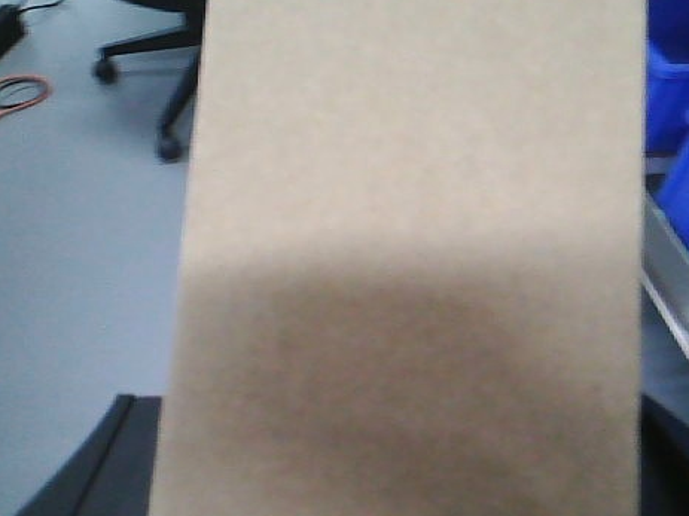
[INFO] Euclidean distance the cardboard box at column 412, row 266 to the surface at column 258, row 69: 28 mm
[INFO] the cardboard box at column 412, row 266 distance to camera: 78 mm
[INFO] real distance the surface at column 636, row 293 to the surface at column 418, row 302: 23 mm
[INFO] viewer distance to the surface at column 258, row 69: 83 mm
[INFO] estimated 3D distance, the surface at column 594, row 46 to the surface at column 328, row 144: 32 mm
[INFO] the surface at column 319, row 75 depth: 82 mm
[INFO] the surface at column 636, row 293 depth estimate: 76 mm
